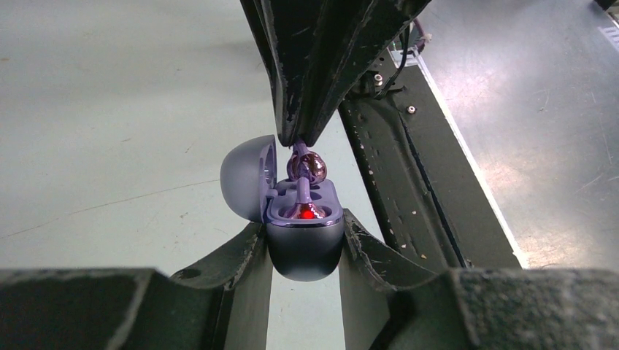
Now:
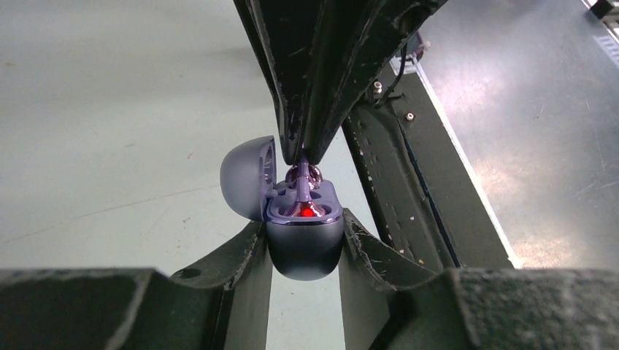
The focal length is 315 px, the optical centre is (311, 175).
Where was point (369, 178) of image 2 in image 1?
[370, 172]
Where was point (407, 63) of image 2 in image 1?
[408, 55]
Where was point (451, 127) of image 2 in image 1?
[453, 120]
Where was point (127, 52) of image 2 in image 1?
[124, 47]
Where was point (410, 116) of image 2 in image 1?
[412, 109]
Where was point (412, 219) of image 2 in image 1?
[414, 213]
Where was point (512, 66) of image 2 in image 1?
[516, 58]
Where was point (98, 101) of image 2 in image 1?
[94, 96]
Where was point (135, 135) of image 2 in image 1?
[132, 130]
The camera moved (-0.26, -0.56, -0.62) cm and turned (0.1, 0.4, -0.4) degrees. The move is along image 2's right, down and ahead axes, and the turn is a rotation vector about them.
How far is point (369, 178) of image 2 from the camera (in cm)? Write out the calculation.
Match in image 1: (370, 172)
Lens distortion: small
Corrected for the turn = (370, 172) rotated by (-0.1, -0.4, 0.4) degrees = (368, 173)
Shift in y = 173 - 178 = -5 px, too small to triangulate
Depth by eye ≈ 34.7 cm
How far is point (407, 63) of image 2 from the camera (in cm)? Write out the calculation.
Match in image 1: (408, 55)
Lens distortion: small
Corrected for the turn = (408, 55) rotated by (-0.1, -0.4, 0.4) degrees = (406, 57)
Shift in y = 57 - 63 = -6 px, too small to triangulate
Depth by eye ≈ 43.0 cm
